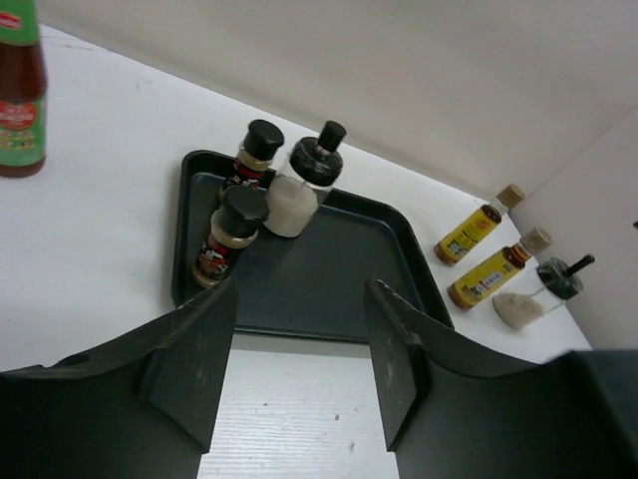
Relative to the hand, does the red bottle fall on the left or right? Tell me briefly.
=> left
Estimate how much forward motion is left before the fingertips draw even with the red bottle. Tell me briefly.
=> Roughly 201 millimeters.
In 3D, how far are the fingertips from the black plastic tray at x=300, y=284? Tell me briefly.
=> It's 288 millimeters.
